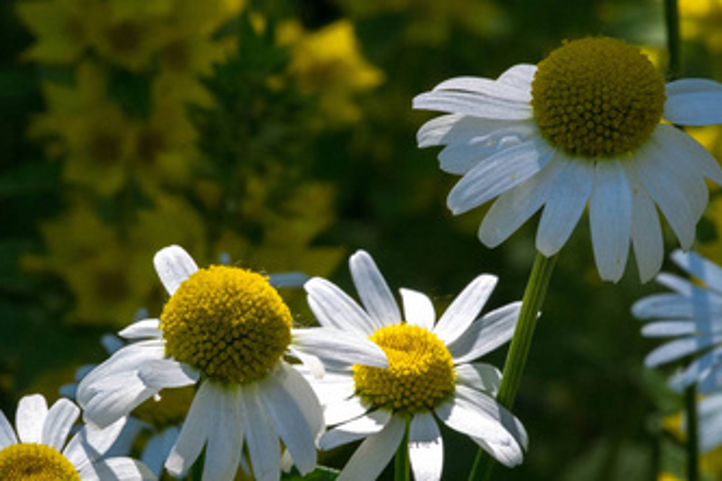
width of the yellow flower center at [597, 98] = 19 mm
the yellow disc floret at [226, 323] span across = 18 mm
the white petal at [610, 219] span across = 5 mm
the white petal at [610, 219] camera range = 264 mm
